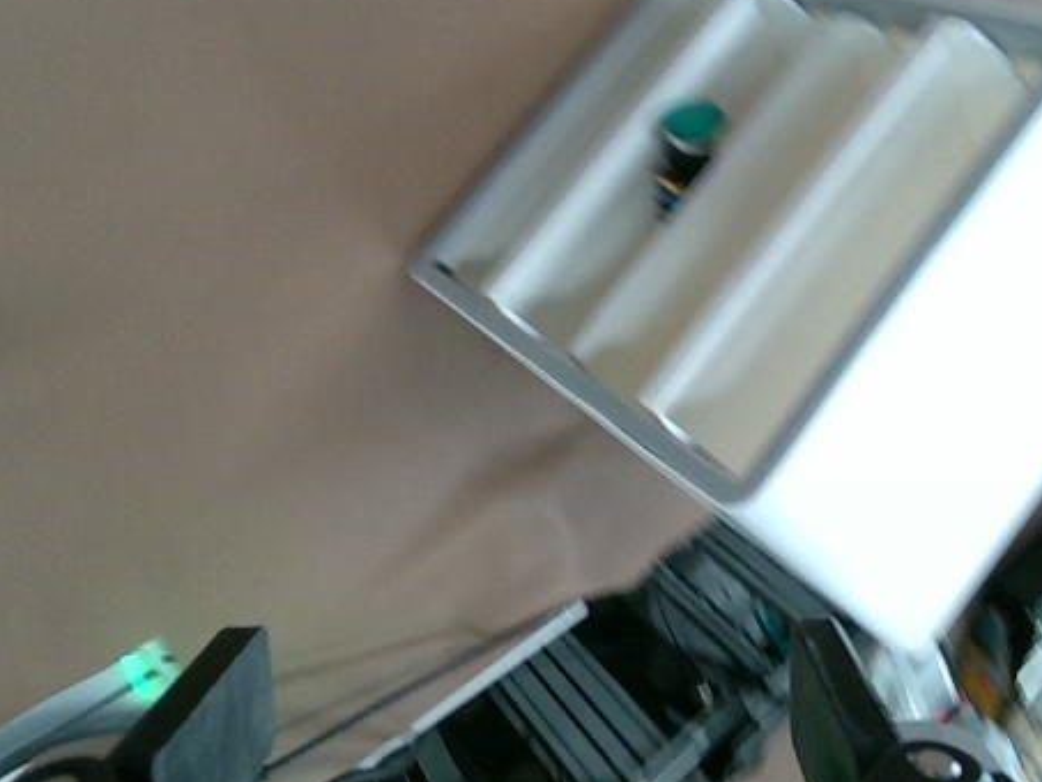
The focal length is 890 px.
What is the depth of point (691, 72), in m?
0.535
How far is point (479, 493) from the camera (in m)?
0.710
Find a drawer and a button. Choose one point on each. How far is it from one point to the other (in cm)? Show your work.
Drawer: at (587, 169), depth: about 52.1 cm
Button: at (691, 139), depth: about 52.4 cm
Offset across the image: about 6.3 cm
Depth offset = 52.4 - 52.1 = 0.3 cm
Straight-line distance = sqrt(offset across the image^2 + depth offset^2) = sqrt(6.3^2 + 0.3^2) = 6.3 cm
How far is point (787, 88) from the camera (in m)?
0.496
